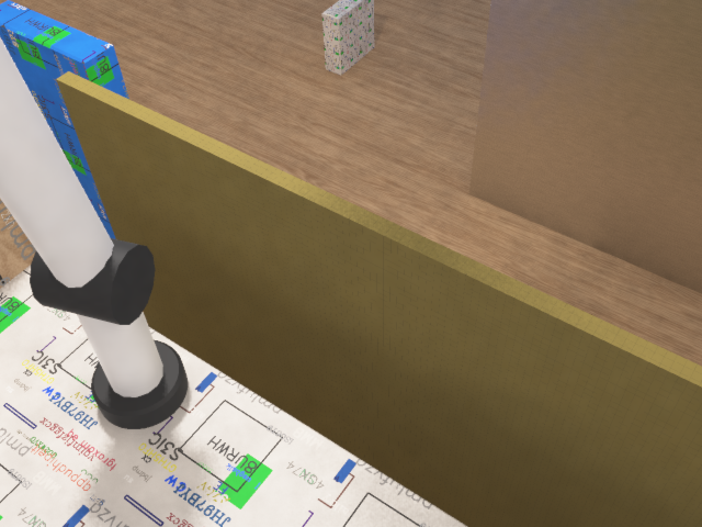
Can you tell how far the point at (125, 400) is from the camera in millimetres? Answer in JSON. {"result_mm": 819}
Can you tell how far the point at (619, 122) is from the camera in millimetres? Answer in JSON. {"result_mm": 1695}
Can you tell how far the point at (223, 276) is from the camera in millimetres? Answer in JSON. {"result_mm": 1012}
Can you tell how far the point at (504, 424) is from the camera in millimetres? Answer in JSON. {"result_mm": 835}
Can you tell how far the point at (99, 306) is from the camera in millimetres? Answer in JSON. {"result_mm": 683}
Can you tell how far the point at (235, 312) is from the camera in millimetres? Answer in JSON. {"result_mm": 1063}
Are the camera and the point at (106, 415) separated by more than 1800 millimetres? Answer in JSON. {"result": false}
How far is the point at (619, 122) away from the point at (235, 312) in millimetres? Answer in JSON. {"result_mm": 1053}
